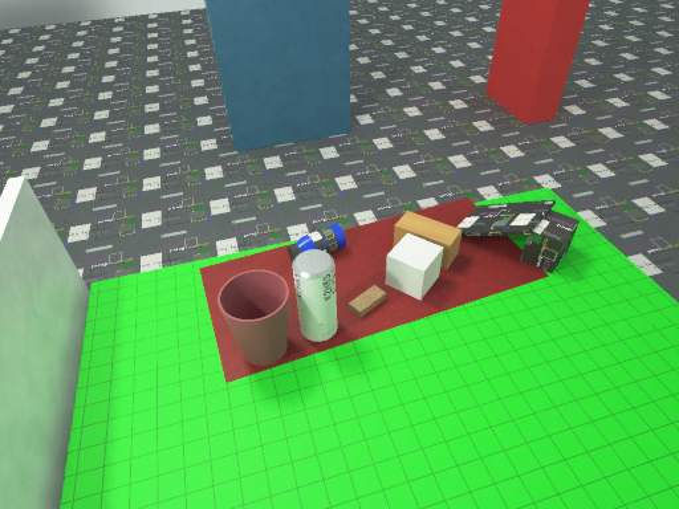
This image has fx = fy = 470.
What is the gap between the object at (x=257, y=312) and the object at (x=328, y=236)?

12.4 centimeters

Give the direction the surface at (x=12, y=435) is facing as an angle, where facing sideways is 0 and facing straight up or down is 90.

0°

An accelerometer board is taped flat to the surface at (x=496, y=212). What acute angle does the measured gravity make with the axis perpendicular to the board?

28°

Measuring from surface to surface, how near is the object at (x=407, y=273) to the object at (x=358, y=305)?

2.2 centimeters

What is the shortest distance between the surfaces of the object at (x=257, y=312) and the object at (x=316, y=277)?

1.0 centimeters

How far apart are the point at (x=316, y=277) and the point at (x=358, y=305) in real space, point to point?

14.0 centimeters

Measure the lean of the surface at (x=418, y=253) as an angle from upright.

90°

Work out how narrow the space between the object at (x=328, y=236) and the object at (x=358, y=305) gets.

10.1 centimeters

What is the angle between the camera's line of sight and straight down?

48°

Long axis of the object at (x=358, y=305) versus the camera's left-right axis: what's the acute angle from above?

42°

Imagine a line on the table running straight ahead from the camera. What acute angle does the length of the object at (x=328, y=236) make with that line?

61°

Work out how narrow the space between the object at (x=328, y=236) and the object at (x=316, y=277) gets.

10.4 centimeters

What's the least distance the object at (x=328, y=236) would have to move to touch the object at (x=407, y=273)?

9.5 centimeters

